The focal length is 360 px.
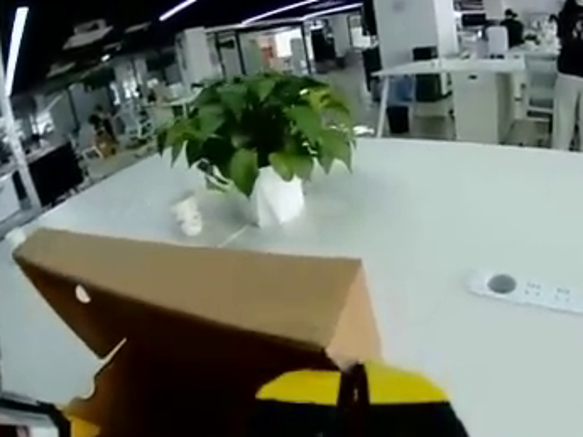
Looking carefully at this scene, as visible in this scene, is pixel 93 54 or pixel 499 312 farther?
pixel 93 54

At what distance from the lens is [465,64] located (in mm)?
2785

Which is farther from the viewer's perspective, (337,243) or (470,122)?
(470,122)

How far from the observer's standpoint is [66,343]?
0.496 meters

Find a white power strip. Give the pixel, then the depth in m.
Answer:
[573, 301], 0.334 m

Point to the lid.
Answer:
(201, 312)

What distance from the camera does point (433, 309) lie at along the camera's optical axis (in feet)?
1.345

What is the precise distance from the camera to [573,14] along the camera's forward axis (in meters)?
1.571

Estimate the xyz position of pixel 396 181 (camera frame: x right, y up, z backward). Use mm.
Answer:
(237, 84, -781)

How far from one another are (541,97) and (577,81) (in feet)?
1.580

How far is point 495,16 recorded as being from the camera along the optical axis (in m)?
4.692

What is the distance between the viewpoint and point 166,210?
94.2 centimetres

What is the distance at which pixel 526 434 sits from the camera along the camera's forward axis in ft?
0.739

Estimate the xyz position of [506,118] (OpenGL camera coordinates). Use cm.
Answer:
(191.0, 89.6, -269.1)

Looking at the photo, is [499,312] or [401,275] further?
[401,275]

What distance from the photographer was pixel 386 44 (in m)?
4.920

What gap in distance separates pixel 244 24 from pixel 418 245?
628.9 centimetres

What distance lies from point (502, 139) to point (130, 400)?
10.868 ft

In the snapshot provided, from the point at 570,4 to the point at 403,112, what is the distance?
2.296m
